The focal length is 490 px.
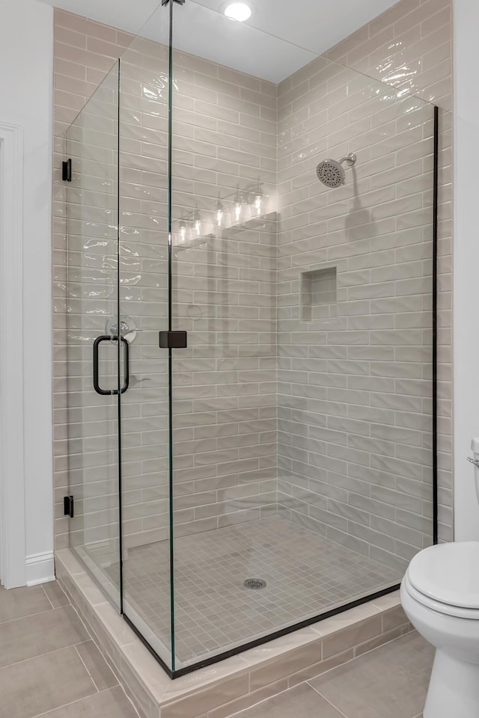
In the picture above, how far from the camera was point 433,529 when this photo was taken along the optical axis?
208 centimetres

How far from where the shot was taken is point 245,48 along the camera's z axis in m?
1.80

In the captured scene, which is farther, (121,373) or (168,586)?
(121,373)

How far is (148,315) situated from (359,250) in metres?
0.97

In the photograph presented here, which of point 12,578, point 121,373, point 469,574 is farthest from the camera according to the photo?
point 12,578

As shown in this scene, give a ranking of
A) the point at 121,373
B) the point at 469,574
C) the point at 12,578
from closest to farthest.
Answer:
the point at 469,574 < the point at 121,373 < the point at 12,578

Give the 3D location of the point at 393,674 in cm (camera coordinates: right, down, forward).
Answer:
(51, 104, 163)

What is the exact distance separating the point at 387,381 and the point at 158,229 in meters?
1.16

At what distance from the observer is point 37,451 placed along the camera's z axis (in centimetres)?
231

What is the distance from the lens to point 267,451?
196 centimetres

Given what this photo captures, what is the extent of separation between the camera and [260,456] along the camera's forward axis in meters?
1.95

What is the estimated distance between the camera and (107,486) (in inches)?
77.9

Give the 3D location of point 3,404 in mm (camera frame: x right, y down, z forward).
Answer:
(-1072, 209, 2238)

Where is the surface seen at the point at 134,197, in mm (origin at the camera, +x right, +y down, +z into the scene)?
(-354, -543, 1661)

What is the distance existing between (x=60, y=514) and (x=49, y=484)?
16cm

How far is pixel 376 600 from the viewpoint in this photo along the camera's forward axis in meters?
1.87

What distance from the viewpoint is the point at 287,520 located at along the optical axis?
1.97 meters

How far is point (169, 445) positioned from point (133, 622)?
2.31 ft

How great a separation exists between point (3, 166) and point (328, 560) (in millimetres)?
2207

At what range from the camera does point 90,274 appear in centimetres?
218

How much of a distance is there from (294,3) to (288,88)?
0.59 metres

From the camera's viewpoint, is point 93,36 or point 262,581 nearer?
point 262,581

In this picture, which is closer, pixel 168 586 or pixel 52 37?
pixel 168 586
